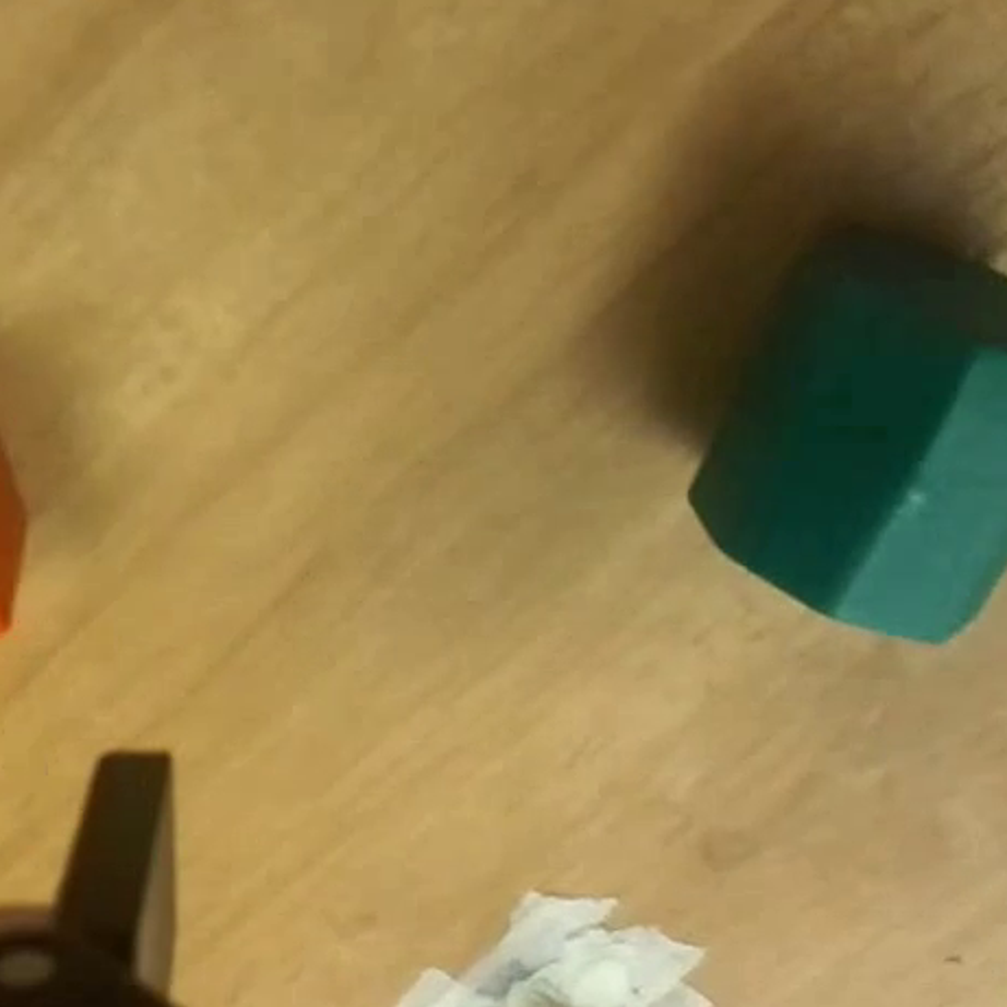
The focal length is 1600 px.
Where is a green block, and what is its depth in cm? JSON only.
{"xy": [929, 385], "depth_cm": 18.0}
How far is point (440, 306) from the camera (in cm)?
20.7
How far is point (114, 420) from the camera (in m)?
0.213
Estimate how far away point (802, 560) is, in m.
0.193
